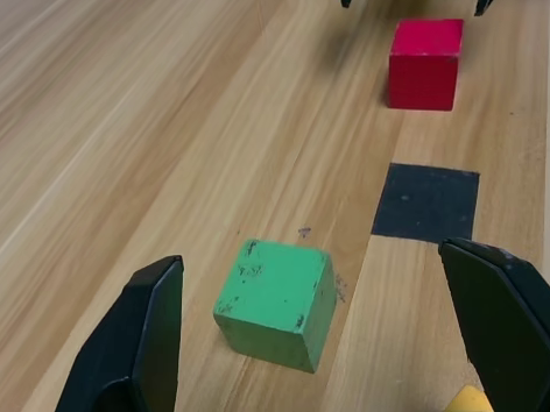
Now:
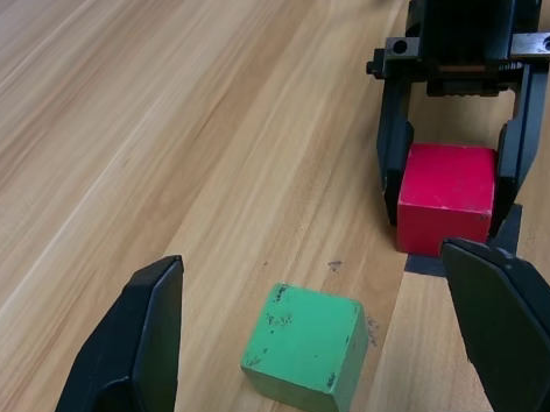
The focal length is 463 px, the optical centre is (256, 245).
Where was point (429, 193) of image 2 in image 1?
moved
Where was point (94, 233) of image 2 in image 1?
[69, 210]
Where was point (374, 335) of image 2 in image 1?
[343, 293]
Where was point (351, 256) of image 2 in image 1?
[320, 223]
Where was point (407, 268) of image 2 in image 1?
[373, 231]
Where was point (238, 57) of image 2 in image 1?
[211, 47]
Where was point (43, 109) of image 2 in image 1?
[17, 97]
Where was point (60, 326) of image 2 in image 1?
[32, 298]
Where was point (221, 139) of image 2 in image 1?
[195, 121]
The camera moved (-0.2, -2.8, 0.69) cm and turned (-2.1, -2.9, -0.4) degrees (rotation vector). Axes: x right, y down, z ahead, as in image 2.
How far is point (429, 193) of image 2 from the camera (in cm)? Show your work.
Same point in image 1: it moved, so can't triangulate
Depth by eye ≈ 21.5 cm
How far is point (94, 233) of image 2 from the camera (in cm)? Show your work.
Same point in image 1: (69, 210)
Lens distortion: small
With the camera's turn undone = (69, 210) rotated by (2.1, 2.9, 0.4) degrees = (95, 192)
Shift in y = 192 - 233 = -41 px
Pixels from centre = 192 - 245 = -53 px
Depth = (focal length · move down - pixels from centre · move ahead) / shift = (463 · (-2.8) - (-53) · 0.69) / (-41) = (-1296.4 - (-36.57)) / (-41) = -1259.83 / (-41) = 30.7 cm
